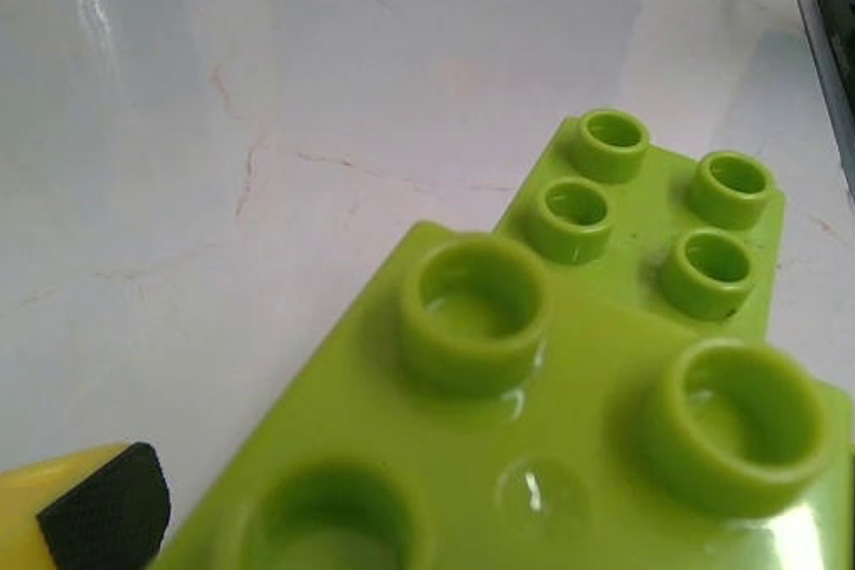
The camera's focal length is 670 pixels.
Are my fingertips within 3 centimetres of the green toy brick near (670, 233)?
(1) Yes (2) No
2

